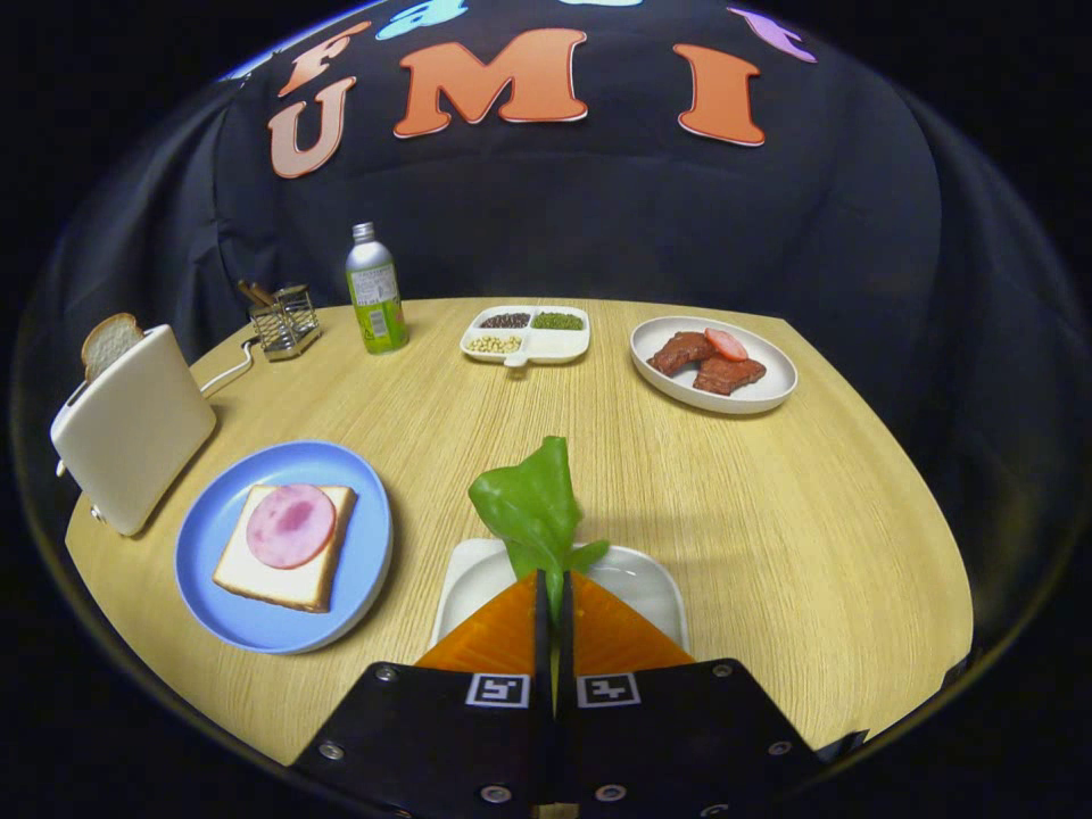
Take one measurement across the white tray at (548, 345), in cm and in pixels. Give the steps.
Real span ~ 16.7 cm
Edges: (462, 336), (589, 336)
Apparent span = 589 - 462 = 127 px
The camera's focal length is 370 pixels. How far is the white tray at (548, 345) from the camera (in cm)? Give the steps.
Depth = focal length * real span / apparent span = 370 * 16.7 / 127 = 48.7 cm
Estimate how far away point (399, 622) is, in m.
0.18
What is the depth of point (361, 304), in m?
0.41
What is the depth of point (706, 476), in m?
0.29
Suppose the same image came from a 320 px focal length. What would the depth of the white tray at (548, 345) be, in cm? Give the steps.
Depth = focal length * real span / apparent span = 320 * 16.7 / 127 = 42.1 cm
